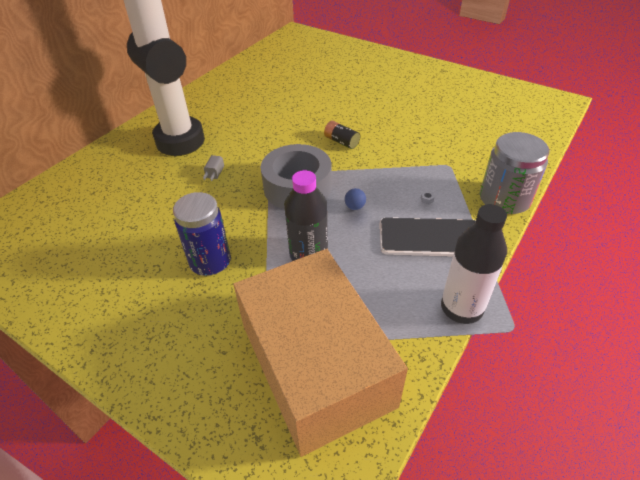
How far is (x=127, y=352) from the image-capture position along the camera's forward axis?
0.600m

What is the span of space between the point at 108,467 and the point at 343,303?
1.016m

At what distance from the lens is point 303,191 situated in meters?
0.603

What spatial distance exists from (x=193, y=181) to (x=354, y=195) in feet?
0.945

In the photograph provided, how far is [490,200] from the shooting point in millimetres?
750

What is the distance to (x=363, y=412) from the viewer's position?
501 millimetres

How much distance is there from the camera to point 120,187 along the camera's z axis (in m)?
0.824

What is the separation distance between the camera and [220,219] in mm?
634

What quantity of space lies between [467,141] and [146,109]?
65.1cm

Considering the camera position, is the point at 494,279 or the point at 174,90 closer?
the point at 494,279

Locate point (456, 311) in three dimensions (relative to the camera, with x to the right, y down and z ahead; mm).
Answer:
(172, 90, 605)

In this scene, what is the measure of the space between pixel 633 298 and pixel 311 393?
147.5 cm

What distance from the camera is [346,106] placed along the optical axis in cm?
98.7

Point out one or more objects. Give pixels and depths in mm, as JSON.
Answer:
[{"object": "bottle", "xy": [475, 266], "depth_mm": 538}, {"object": "battery", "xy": [342, 134], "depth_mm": 870}]

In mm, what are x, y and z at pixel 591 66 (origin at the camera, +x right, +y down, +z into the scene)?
(1469, -939, 2590)

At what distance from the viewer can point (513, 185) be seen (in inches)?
27.90

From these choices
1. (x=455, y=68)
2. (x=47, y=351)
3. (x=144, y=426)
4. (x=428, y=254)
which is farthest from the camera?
(x=455, y=68)

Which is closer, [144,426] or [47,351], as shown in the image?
[144,426]
